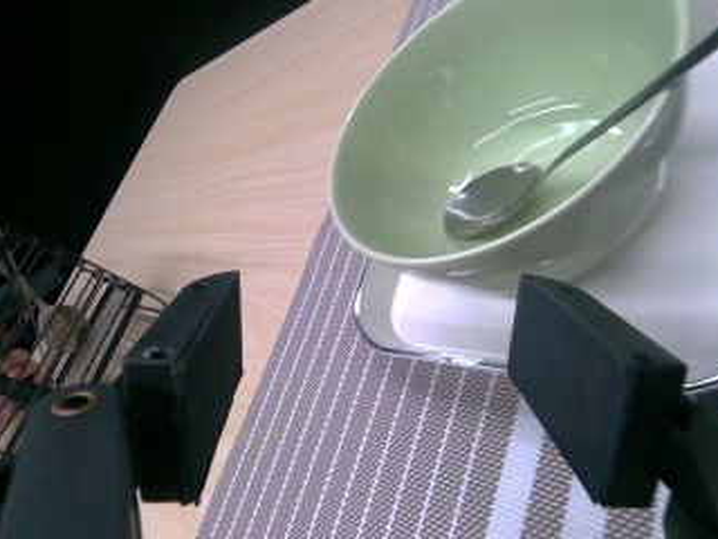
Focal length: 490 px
The spoon near (494,196) sits twenty centimetres from the camera.
Out of the surface at (304,212) and the surface at (537,315), closest to the camera is the surface at (537,315).
Looking through the camera, the surface at (187,41) is about one hundred thirty-two centimetres away.
